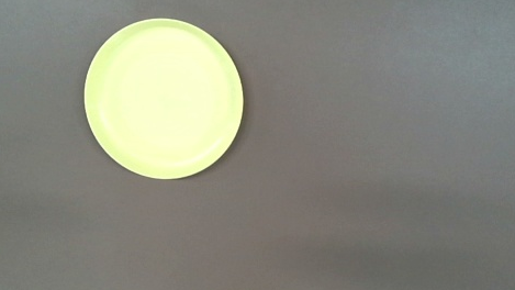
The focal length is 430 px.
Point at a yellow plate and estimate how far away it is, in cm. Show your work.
Pixel: (163, 98)
Opposite edges: (107, 41), (221, 155)
Apparent span = √((221 - 107)² + (155 - 41)²) = 161 px
Physical span ≈ 18.7 cm
Distance = focal length · physical span / apparent span = 430 · 18.7 / 161 = 49.9 cm
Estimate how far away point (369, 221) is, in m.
0.54
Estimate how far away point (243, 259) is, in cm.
55.8
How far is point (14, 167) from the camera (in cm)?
53.5
